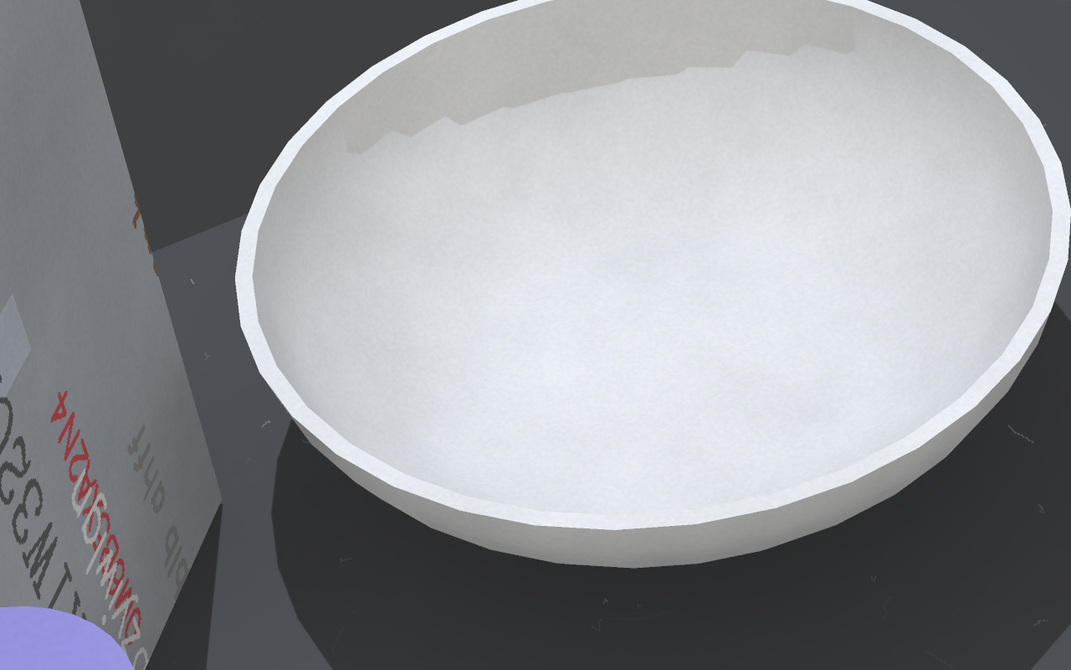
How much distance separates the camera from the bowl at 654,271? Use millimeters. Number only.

496

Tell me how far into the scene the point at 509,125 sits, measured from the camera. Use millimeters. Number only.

508

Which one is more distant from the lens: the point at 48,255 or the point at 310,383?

point at 310,383

